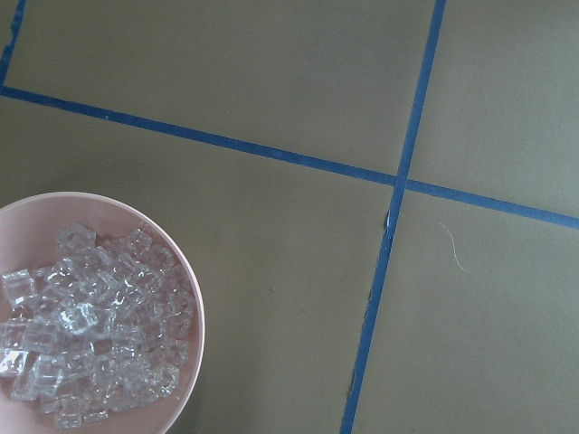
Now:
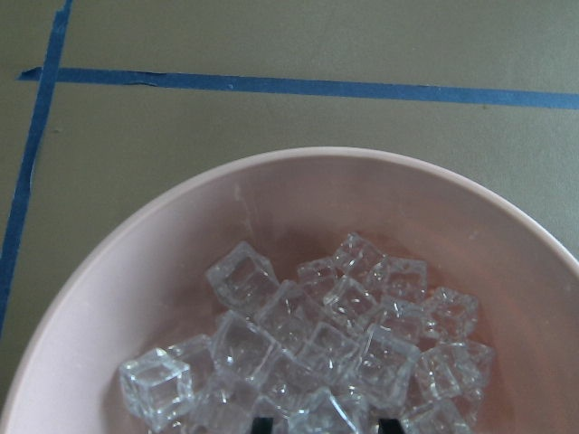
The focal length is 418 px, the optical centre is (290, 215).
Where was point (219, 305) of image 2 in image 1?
[61, 252]
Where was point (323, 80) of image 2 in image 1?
[165, 123]
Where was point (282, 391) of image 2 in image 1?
[73, 300]
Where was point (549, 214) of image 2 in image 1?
[280, 232]
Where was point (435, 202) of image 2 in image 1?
[150, 225]
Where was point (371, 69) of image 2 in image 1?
[197, 120]
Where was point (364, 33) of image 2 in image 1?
[198, 95]
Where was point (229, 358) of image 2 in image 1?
[56, 280]
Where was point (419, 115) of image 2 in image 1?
[219, 156]
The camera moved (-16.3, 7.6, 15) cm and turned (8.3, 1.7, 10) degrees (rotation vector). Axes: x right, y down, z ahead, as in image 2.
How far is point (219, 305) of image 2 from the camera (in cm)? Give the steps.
Same point in image 1: (61, 252)
Lens distortion: small
Corrected for the turn = (61, 252) rotated by (-8.3, -1.7, -10) degrees = (53, 358)
Shift in x = 53 - 219 = -166 px
Pixels from centre = 53 - 290 = -237 px
Depth = (focal length × move right - pixels from centre × move ahead) / shift = (418 × (-16.3) - (-237) × 15) / (-166) = (-6813.4 - (-3555)) / (-166) = -3258.4 / (-166) = 19.6 cm
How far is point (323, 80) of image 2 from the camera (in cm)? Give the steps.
Same point in image 1: (165, 123)
Lens distortion: small
Corrected for the turn = (165, 123) rotated by (-8.3, -1.7, -10) degrees = (145, 208)
Shift in x = 145 - 323 = -178 px
Pixels from centre = 145 - 290 = -145 px
Depth = (focal length × move right - pixels from centre × move ahead) / shift = (418 × (-16.3) - (-145) × 15) / (-178) = (-6813.4 - (-2175)) / (-178) = -4638.4 / (-178) = 26.1 cm
